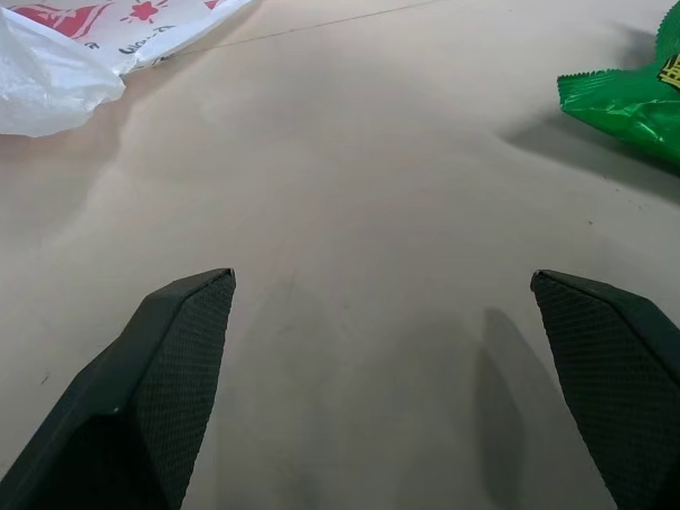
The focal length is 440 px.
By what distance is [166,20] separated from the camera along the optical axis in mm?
230

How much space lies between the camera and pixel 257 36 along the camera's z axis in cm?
24.2

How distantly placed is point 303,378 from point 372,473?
26 millimetres

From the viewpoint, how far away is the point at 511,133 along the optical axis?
0.568 feet

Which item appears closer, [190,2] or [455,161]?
[455,161]

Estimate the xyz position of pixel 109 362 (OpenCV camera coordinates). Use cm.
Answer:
(-3.3, 1.5, 6.2)

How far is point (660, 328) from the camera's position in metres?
0.068

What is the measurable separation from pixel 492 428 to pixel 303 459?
0.138ft

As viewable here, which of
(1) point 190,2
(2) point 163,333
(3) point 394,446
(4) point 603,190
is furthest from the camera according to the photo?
(1) point 190,2

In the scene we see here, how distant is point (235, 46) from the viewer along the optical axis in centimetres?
23.4

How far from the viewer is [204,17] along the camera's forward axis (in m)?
0.232

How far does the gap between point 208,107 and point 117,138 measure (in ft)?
0.132

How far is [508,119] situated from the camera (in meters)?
0.179

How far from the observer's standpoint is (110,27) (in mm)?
224

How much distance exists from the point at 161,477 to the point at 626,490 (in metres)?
0.072

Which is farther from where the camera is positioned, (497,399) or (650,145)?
(650,145)

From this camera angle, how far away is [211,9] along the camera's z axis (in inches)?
9.41

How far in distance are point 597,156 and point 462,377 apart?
0.111m

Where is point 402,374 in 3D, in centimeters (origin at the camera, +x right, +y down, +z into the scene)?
(1.5, 2.9, 10.7)

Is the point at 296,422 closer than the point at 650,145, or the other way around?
the point at 296,422

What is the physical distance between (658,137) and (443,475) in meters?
0.138

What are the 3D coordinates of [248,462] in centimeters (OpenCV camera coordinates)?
(-1.9, 4.4, 9.3)

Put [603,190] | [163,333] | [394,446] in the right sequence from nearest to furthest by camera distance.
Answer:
[163,333] → [394,446] → [603,190]
